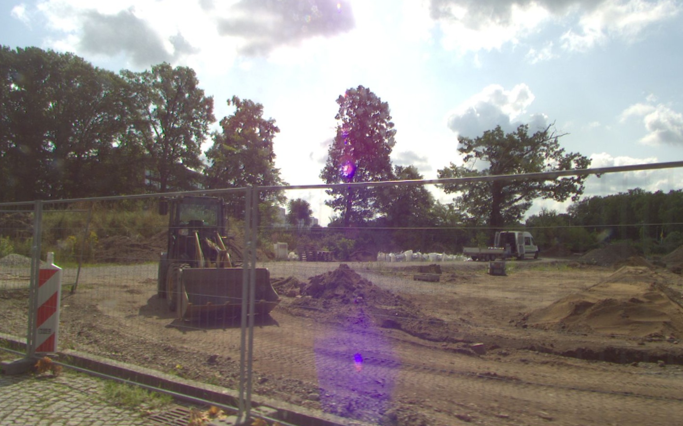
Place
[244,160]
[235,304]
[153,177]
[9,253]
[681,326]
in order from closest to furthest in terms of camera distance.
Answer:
[235,304], [681,326], [9,253], [244,160], [153,177]

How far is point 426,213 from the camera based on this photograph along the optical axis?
2112 inches

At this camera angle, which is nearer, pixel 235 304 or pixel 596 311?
pixel 235 304

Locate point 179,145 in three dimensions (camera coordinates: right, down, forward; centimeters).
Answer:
(-2481, -989, 7304)

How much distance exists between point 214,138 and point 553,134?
50.5 meters

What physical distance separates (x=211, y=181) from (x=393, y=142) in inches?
1076

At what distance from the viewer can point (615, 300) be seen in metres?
11.1

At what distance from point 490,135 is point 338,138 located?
2194 cm

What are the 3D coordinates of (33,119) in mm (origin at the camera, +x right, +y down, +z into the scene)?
(-41897, -12190, 65230)

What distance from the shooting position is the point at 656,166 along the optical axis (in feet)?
8.34

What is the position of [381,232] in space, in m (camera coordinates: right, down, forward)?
(5.05, 2.37, 57.90)

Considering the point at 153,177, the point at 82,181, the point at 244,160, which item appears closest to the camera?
the point at 244,160

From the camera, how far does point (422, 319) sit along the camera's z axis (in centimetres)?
1058

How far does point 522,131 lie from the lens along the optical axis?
67.2 metres

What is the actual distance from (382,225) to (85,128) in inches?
1762

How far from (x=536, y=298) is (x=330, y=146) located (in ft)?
167

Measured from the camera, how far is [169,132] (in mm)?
68224

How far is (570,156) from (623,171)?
6451 centimetres

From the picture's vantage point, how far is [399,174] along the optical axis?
57933 millimetres

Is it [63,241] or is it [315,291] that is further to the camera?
[63,241]

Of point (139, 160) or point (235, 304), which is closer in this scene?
point (235, 304)

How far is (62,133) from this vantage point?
6778cm

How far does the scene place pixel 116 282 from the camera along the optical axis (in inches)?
549
